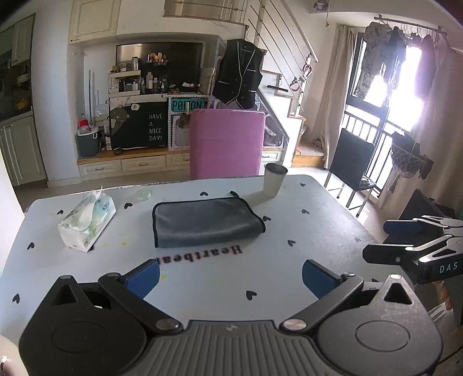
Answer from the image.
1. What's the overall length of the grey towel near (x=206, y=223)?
Somewhere around 11.8 in.
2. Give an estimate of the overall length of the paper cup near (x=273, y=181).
Around 4.7 in long.
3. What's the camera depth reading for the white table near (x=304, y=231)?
Depth: 25.3 in.
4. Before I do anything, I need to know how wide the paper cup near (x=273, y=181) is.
I'd put it at 2.6 in.
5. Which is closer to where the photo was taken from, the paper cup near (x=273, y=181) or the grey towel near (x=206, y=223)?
The grey towel, it seems.
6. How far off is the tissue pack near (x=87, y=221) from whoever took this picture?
Maybe 18.4 in.
